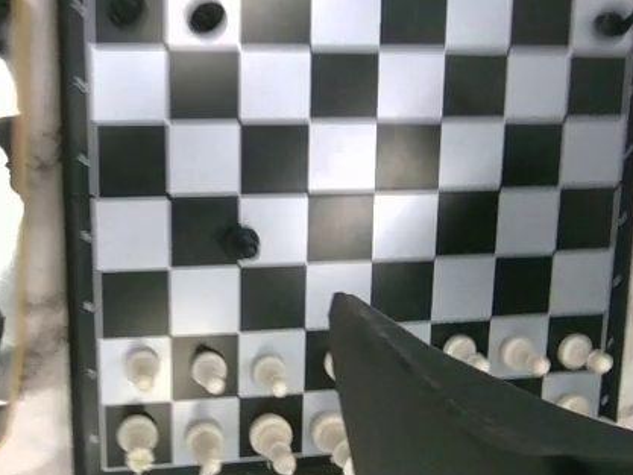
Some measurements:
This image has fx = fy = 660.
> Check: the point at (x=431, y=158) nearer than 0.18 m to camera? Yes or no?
no
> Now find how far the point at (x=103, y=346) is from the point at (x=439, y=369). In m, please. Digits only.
0.216
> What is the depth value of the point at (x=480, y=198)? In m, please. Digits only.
0.331
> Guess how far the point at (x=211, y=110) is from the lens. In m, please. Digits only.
0.282
